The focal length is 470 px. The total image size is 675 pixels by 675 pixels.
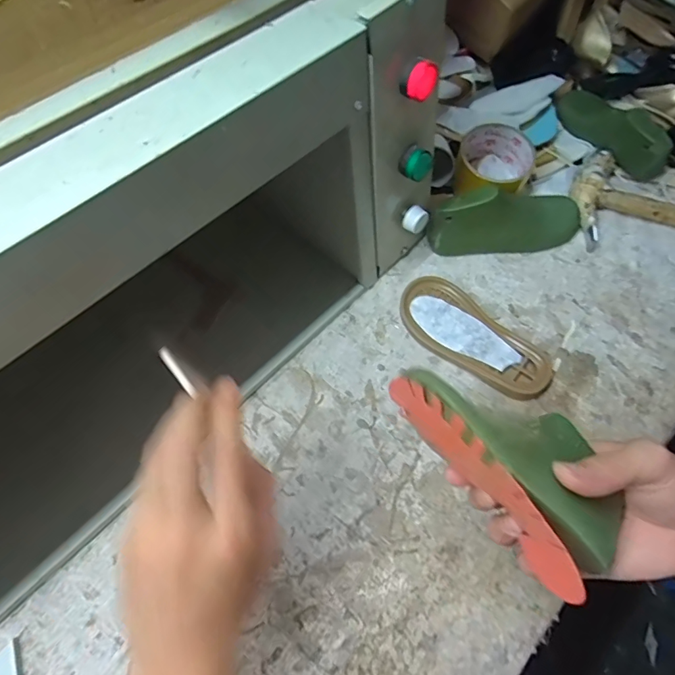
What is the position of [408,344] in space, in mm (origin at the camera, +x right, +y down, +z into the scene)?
(70, 5, 465)

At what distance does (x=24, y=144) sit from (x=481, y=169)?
0.455m

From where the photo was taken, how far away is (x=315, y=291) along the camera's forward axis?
501 millimetres

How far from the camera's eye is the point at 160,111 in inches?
9.67

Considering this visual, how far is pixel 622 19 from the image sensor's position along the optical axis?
0.554 metres

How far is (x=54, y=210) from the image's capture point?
22.0 cm

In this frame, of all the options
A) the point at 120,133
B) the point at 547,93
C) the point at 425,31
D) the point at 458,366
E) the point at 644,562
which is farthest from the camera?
the point at 547,93

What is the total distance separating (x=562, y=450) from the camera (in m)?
0.269

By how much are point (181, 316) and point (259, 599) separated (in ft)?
0.878

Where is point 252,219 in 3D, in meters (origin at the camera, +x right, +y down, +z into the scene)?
(-0.095, -0.134, 0.527)

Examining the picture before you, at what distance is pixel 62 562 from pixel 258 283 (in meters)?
0.289

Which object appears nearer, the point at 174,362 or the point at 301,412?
the point at 174,362

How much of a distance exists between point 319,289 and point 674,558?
0.359 m

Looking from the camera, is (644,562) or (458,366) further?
(458,366)

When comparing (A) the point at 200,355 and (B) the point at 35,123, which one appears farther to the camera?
(A) the point at 200,355

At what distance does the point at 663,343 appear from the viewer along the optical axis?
425 mm

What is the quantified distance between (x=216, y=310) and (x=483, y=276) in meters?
0.280

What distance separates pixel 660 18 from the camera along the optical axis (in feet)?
1.803

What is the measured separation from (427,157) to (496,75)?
0.947 feet

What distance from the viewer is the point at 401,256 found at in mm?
509

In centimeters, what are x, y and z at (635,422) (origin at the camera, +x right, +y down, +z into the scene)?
(25.7, 7.2, 40.1)

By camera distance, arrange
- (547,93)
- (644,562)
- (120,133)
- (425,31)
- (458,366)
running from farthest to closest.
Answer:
(547,93) → (458,366) → (425,31) → (644,562) → (120,133)

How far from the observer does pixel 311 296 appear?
0.500m
